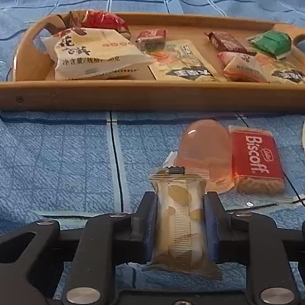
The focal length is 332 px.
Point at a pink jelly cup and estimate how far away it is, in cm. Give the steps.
Pixel: (204, 147)
Endpoints: (175, 159), (232, 155)
Apparent span = sqrt((232 - 175)^2 + (159 - 155)^2) = 57 px
True span: about 3.5 cm
Distance from the camera = focal length * true span / apparent span = 332 * 3.5 / 57 = 20.4 cm
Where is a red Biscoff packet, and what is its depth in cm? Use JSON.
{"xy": [256, 157], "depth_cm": 21.8}
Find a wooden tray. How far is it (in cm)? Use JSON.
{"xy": [185, 100], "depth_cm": 27.7}
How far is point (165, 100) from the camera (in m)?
0.274
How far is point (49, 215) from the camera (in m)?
0.167
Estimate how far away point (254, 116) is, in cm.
28.5
